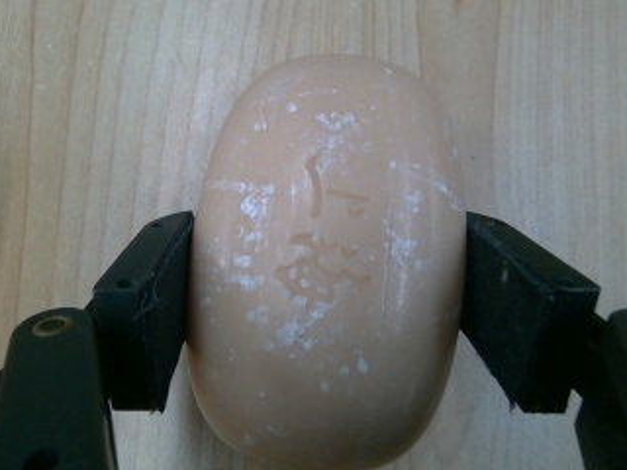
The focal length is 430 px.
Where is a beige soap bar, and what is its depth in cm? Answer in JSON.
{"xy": [328, 249], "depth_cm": 7.4}
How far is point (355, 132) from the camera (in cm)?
7.9
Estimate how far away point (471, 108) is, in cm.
12.4
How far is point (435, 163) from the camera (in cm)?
8.0
